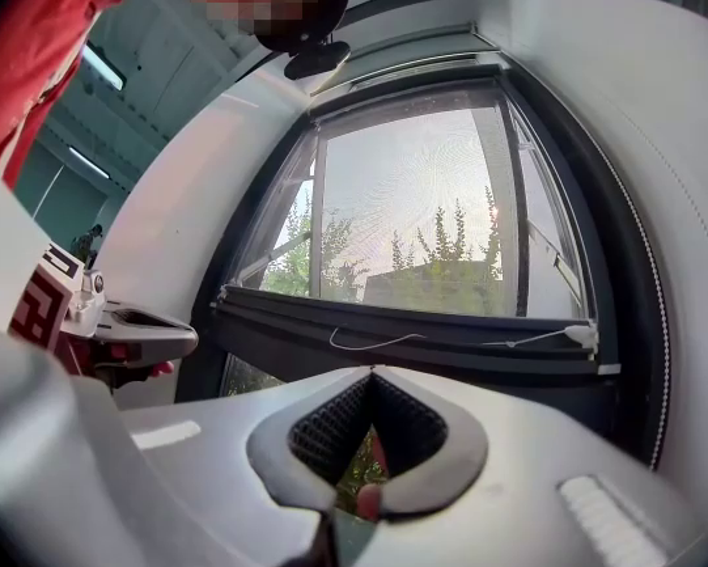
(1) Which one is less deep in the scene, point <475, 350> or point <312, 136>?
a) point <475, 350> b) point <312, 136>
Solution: a
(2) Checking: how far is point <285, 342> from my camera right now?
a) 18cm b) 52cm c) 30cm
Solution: c
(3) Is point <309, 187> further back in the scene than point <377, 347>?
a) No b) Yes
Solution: b
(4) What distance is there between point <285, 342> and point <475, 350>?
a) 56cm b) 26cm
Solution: b
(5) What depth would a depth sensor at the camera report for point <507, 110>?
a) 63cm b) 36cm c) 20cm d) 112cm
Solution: b
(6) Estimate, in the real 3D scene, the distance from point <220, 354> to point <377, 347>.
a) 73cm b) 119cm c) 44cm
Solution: c
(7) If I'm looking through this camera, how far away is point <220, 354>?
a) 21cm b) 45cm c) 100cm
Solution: b
